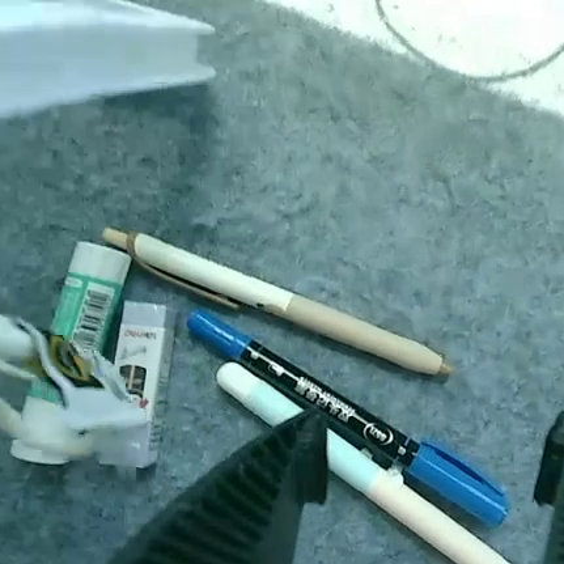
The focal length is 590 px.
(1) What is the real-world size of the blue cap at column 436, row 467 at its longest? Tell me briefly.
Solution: That's around 3.8 centimetres.
